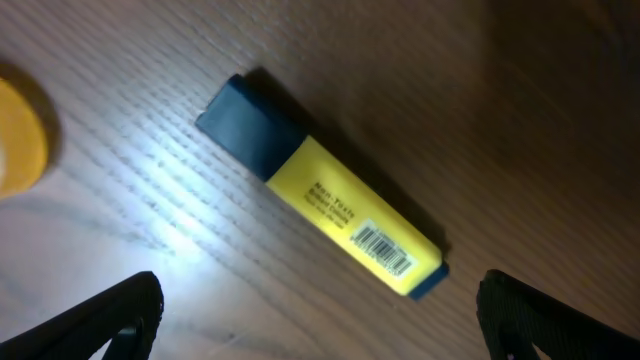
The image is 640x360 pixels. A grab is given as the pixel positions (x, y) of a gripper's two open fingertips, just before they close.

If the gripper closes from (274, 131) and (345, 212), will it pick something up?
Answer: No

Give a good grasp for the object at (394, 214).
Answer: [[296, 231], [375, 150]]

